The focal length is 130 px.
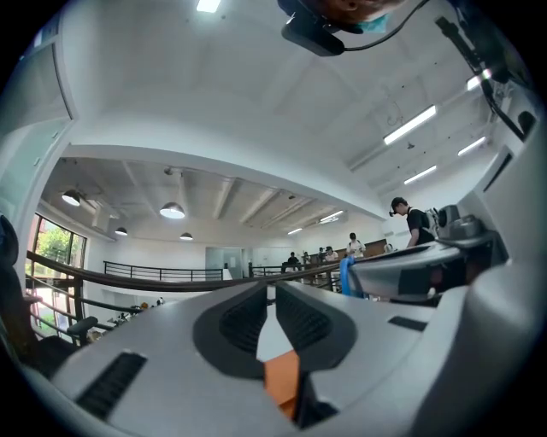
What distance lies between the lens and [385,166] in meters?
3.156

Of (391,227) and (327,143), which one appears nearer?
(327,143)

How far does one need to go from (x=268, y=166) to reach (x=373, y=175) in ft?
13.128

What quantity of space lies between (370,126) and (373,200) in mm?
2569

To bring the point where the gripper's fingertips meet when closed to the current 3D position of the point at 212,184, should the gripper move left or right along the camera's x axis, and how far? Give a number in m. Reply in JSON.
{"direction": "left", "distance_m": 2.000}

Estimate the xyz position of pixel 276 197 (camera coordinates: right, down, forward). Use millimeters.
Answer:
(133, -801, 4882)

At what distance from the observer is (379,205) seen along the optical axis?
13.732 feet

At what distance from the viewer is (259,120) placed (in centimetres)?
187.3

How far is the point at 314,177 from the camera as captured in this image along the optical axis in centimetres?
205.4

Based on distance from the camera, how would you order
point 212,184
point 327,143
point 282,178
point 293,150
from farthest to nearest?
point 212,184 > point 327,143 > point 293,150 > point 282,178

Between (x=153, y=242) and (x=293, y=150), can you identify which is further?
(x=153, y=242)

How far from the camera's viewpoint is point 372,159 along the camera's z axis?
2.855m

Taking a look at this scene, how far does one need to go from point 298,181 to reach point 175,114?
1.894 metres

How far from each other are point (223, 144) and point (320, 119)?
2.173 m

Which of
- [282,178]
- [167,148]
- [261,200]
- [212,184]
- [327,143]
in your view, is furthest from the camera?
[261,200]

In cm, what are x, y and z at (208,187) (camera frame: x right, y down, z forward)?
(-216.6, -105.7, 404.7)

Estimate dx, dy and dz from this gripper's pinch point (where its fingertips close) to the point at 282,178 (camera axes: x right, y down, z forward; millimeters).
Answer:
(116, -574, 1531)

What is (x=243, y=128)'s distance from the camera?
161.0 cm

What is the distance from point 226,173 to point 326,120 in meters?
2.421

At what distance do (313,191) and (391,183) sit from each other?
438.6cm

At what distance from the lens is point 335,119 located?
86.07 inches

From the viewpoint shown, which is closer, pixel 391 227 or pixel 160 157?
pixel 160 157

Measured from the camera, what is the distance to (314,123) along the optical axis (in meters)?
2.304

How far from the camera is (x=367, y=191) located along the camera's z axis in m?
3.728

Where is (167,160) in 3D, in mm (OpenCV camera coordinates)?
(-1093, -606, 1045)

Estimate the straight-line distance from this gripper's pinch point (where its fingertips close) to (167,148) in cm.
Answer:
154.9

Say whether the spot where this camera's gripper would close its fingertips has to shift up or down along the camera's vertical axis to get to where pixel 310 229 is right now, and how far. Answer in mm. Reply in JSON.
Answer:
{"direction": "down", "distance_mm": 516}
